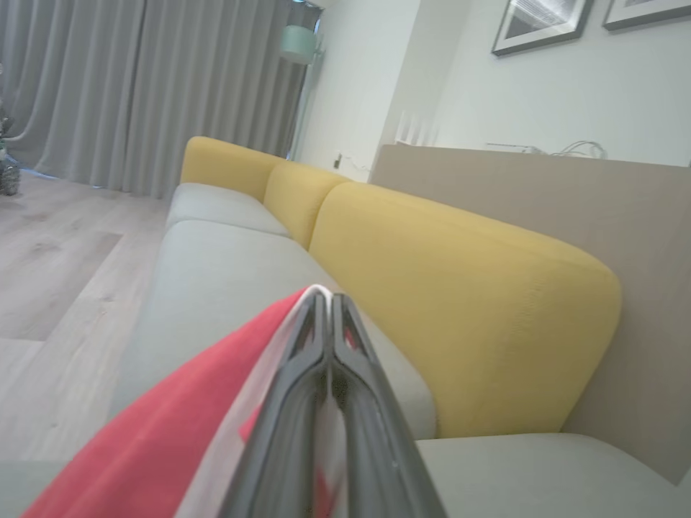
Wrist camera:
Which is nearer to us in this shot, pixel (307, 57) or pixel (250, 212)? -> pixel (250, 212)
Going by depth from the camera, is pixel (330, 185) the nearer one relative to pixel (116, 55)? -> yes
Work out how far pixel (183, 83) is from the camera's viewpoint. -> 3.07 m
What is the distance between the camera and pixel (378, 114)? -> 1.87 m
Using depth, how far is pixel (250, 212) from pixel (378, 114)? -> 0.85 m
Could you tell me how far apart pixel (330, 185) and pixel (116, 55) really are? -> 2.58 m
